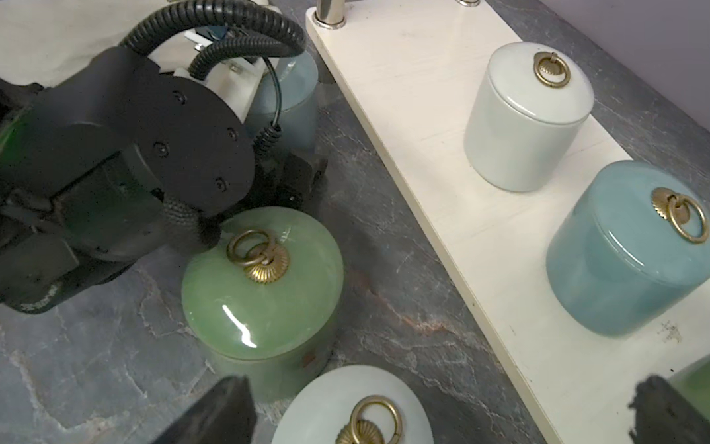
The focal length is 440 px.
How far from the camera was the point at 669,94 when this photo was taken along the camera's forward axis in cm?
49.7

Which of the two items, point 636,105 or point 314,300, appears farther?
point 636,105

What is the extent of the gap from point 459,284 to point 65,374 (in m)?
0.237

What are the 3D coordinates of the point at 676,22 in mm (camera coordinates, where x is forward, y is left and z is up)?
(455, -391, 223)

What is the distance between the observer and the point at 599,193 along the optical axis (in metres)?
0.229

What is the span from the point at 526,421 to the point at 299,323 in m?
0.176

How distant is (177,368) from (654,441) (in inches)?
11.25

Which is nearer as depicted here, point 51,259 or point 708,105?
point 51,259

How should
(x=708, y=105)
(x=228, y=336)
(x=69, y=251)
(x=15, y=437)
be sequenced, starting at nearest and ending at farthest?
(x=69, y=251)
(x=228, y=336)
(x=15, y=437)
(x=708, y=105)

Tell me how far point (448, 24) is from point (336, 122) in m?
0.147

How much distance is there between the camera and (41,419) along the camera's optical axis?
29.8 cm

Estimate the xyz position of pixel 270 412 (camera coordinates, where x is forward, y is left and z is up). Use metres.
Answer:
(0.302, 0.047, -0.105)

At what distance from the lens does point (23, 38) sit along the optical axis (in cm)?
43.6

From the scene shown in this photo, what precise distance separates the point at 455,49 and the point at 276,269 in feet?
0.898

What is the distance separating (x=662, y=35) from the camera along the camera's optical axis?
0.473 m

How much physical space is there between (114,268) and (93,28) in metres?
0.336

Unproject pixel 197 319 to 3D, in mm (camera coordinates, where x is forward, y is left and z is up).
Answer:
(236, 71, -40)

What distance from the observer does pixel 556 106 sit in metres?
0.255

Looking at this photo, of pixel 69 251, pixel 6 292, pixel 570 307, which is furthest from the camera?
pixel 570 307

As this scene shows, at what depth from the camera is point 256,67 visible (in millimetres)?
269

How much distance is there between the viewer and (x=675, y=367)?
0.260 m

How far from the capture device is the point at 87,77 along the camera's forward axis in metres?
0.176

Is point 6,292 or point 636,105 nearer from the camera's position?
point 6,292
